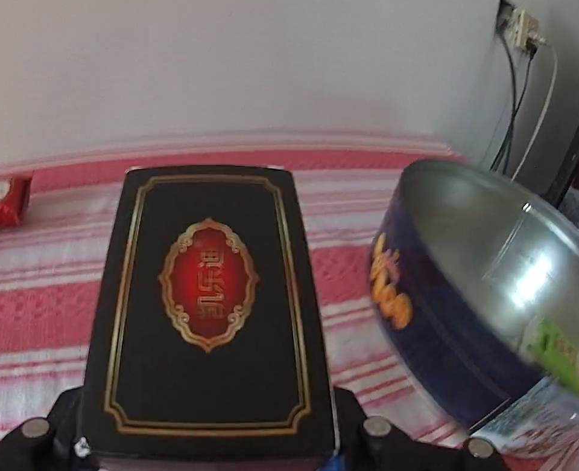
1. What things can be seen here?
Black box, open tin, striped cloth, small red packet, wall, cables, gripper
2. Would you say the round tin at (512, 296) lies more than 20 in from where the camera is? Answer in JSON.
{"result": false}
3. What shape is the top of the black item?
Rectangular
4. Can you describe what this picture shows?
A gripper is at a black box with gold trim and a red emblem, on a table with a red-and-white striped cloth, beside an open dark blue tin.
